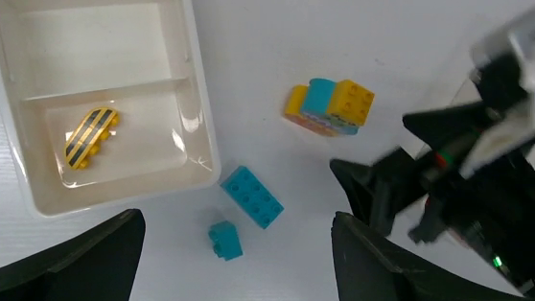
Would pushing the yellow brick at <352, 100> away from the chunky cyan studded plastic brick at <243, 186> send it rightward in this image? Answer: yes
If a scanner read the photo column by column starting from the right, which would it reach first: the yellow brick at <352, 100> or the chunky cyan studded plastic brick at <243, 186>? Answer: the yellow brick
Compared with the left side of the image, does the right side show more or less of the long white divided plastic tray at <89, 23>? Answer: less
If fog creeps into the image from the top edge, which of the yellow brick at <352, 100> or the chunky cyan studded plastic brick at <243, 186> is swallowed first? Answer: the yellow brick
